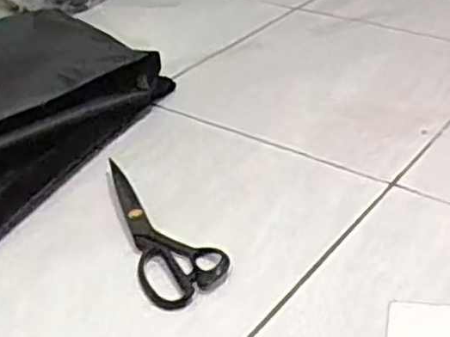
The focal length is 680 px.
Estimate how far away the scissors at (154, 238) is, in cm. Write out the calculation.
Edge pixels: (108, 172), (228, 271)
Actual size across the line of sight ≈ 16.0 cm
Apparent size = √((228 - 108)² + (271 - 172)²) = 156 px
Distance from the camera = focal length × actual size / apparent size = 680 × 16.0 / 156 = 69.7 cm
